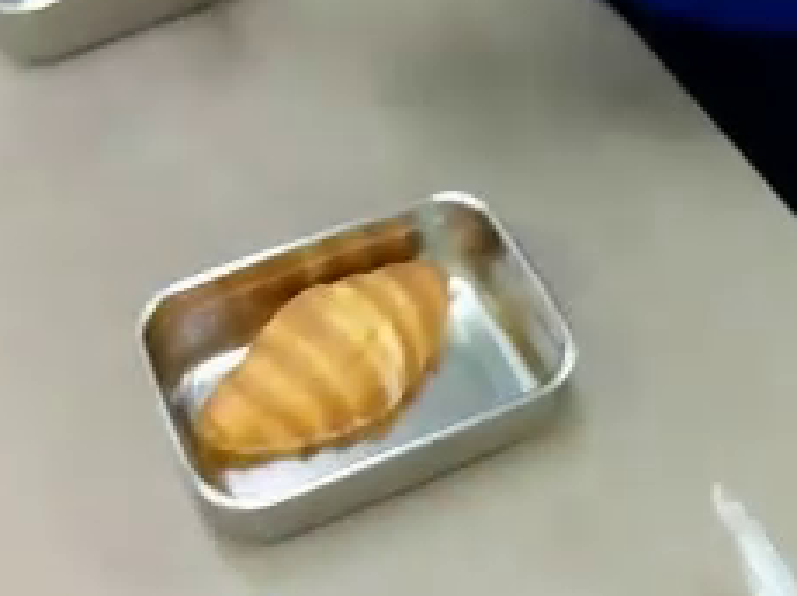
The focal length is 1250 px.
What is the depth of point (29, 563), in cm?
54.1
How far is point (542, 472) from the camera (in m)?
0.590
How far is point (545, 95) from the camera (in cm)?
74.3
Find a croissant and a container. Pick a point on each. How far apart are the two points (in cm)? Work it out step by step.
Croissant: at (341, 358), depth: about 57.3 cm
Container: at (500, 375), depth: about 61.9 cm
Gap in the image plane: about 7.3 cm
Depth gap = 61.9 - 57.3 = 4.6 cm
Total distance = sqrt(gap in the image plane^2 + depth gap^2) = sqrt(7.3^2 + 4.6^2) = 8.6 cm
